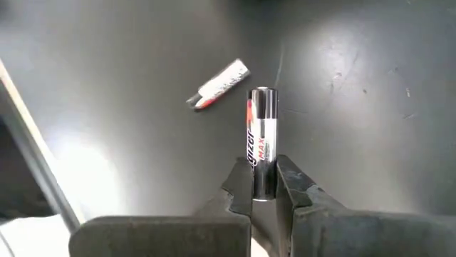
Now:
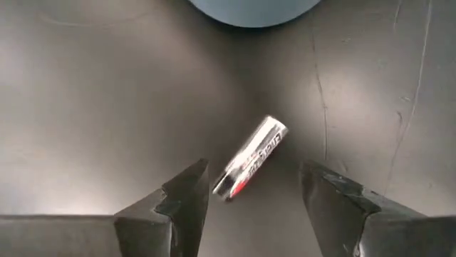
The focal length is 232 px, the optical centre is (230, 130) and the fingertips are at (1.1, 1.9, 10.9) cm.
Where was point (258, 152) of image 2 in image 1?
[224, 82]
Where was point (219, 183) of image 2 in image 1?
[193, 97]
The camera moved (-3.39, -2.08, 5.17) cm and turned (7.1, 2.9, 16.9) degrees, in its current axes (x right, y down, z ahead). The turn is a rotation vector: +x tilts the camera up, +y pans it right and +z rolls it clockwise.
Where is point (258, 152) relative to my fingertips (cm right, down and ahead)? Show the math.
Same point in image 1: (224, 82)
Lens distortion: small
With the camera's turn undone = (224, 82) rotated by (-7.1, -2.9, -16.9) degrees = (203, 116)
Disparity in x = 203 - 258 = -55 px
Pixels from centre = 203 - 230 = -27 px
Depth = (focal length * move right - pixels from centre * move ahead) / disparity = (232 * (-3.39) - (-27) * 5.17) / (-55) = (-786.48 - (-139.59)) / (-55) = -646.89 / (-55) = 11.8 cm
Right of the camera = (x - centre x) * depth / focal length = (258 - 230) * 11.8 / 232 = 1.4 cm
Down from the camera = (y - centre y) * depth / focal length = (152 - 130) * 11.8 / 232 = 1.1 cm
From the fingertips = (right, down, depth) - fingertips = (1.4, 1.1, 11.8) - (1.1, 1.9, 10.9) = (0.3, -0.8, 0.9) cm
Between the fingers? maybe
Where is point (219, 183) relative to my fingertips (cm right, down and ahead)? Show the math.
Same point in image 1: (193, 97)
Lens distortion: small
With the camera's turn undone = (193, 97) rotated by (-7.1, -2.9, -16.9) degrees = (177, 139)
Disparity in y = 139 - 183 = -44 px
Pixels from centre = 139 - 130 = 9 px
Depth = (focal length * move down - pixels from centre * move ahead) / disparity = (232 * (-2.08) - 9 * 5.17) / (-44) = (-482.56 - 46.53) / (-44) = -529.09 / (-44) = 12.0 cm
Right of the camera = (x - centre x) * depth / focal length = (219 - 230) * 12.0 / 232 = -0.6 cm
Down from the camera = (y - centre y) * depth / focal length = (183 - 130) * 12.0 / 232 = 2.7 cm
From the fingertips = (right, down, depth) - fingertips = (-0.6, 2.7, 12.0) - (1.1, 1.9, 10.9) = (-1.7, 0.8, 1.1) cm
Between the fingers? maybe
